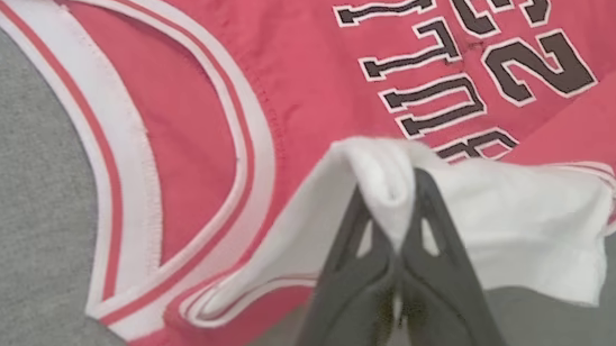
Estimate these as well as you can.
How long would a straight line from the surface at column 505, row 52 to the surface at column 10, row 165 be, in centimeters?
Estimated: 24.2 cm.
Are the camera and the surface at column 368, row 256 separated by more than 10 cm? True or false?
False
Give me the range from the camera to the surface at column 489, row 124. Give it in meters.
Somewhere near 0.272 m.
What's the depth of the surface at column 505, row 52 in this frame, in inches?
The depth is 11.8 in.
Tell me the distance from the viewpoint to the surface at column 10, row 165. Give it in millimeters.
199 mm, roughly.
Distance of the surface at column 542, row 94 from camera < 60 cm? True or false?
True
